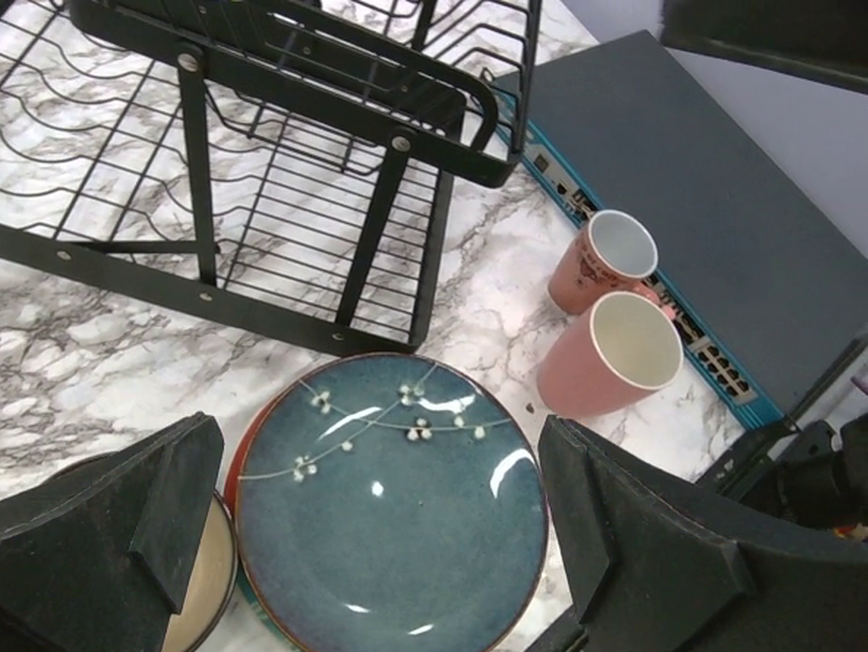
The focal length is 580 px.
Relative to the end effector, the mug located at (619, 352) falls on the right.
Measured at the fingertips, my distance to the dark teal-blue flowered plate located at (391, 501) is 257 millimetres.
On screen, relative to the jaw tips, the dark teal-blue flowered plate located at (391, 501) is lower.
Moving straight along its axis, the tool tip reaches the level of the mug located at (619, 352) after 235 millimetres.
